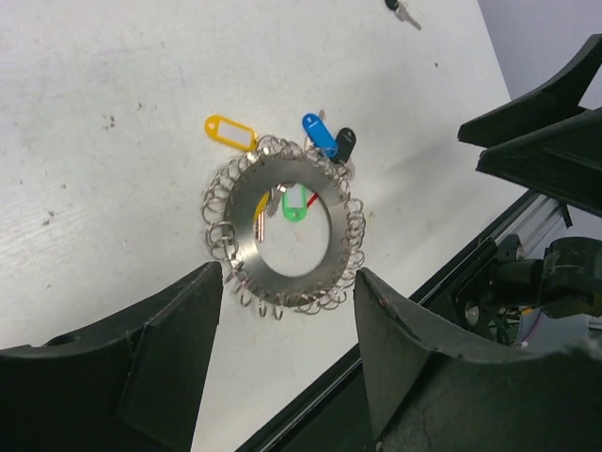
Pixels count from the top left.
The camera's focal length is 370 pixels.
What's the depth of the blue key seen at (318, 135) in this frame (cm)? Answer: 36.7 centimeters or so.
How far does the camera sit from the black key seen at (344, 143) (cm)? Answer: 38.8 centimeters, roughly.
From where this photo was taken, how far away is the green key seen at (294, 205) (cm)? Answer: The depth is 34.4 centimeters.
